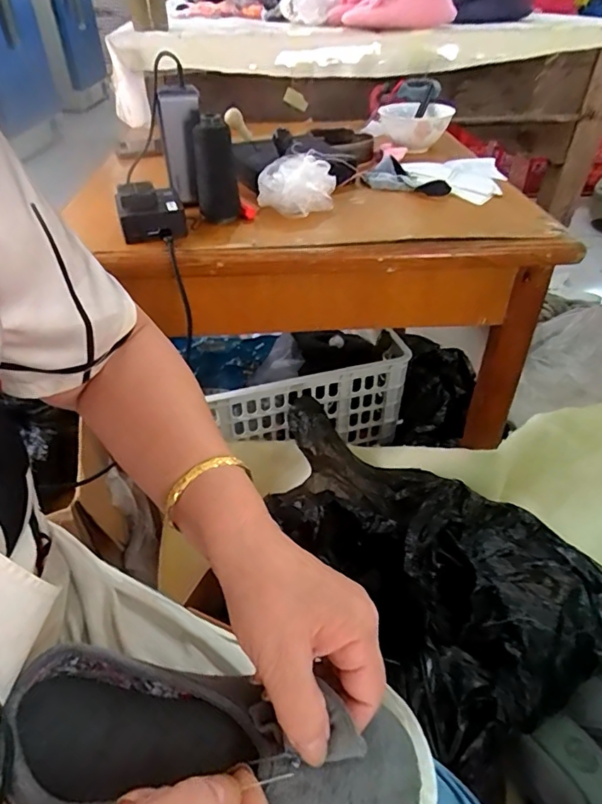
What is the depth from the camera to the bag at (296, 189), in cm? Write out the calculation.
Opposite edges: (257, 184), (336, 184)
Real size parallel to the image plane ≈ 9.9 cm
Size in the image = 336 − 257 = 79 px
Focal length ≈ 500 px
Depth = focal length × real size / size in the image = 500 × 9.9 / 79 = 62.7 cm
